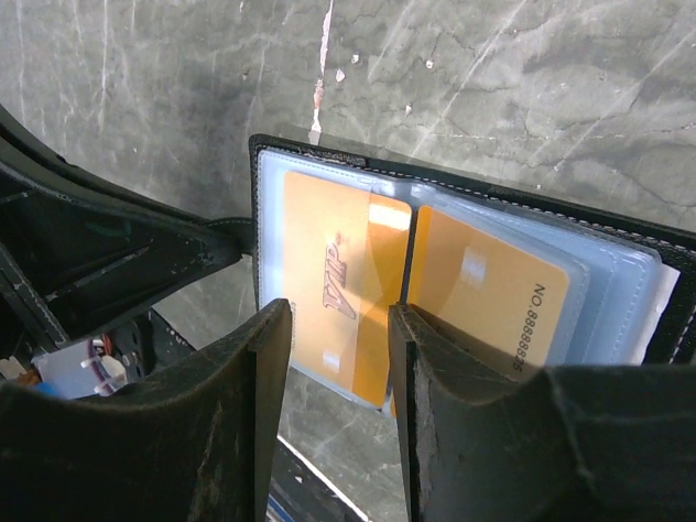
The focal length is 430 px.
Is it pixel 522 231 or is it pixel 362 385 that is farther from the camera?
pixel 362 385

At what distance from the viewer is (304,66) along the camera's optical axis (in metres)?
0.160

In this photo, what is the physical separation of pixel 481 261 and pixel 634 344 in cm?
4.2

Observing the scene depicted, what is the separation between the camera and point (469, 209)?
0.402 feet

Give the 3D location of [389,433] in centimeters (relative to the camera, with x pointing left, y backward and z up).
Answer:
(-1.8, -18.8, -7.5)

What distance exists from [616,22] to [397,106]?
63mm

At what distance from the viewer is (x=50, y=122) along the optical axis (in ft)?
1.160

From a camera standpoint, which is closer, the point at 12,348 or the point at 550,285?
the point at 550,285

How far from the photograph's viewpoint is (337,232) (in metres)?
0.158

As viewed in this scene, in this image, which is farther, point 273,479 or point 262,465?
point 273,479

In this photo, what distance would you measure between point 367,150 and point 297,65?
44 millimetres

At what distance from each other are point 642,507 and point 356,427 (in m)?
0.186

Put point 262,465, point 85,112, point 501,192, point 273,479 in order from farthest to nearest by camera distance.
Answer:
point 85,112 → point 273,479 → point 501,192 → point 262,465

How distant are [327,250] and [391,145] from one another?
0.045 m

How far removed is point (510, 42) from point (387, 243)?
6.8 centimetres

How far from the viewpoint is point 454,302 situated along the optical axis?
0.132m

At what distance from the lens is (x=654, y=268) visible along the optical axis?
96 mm

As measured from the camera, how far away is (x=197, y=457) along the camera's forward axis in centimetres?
6.2

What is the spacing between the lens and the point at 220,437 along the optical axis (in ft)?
0.237

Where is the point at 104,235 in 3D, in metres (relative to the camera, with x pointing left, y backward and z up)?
(0.099, -0.177, 0.011)

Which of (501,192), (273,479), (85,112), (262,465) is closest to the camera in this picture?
(262,465)

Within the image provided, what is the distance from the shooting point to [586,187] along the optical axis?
0.109m

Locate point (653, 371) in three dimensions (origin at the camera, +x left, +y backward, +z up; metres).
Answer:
(-0.024, -0.033, -0.009)
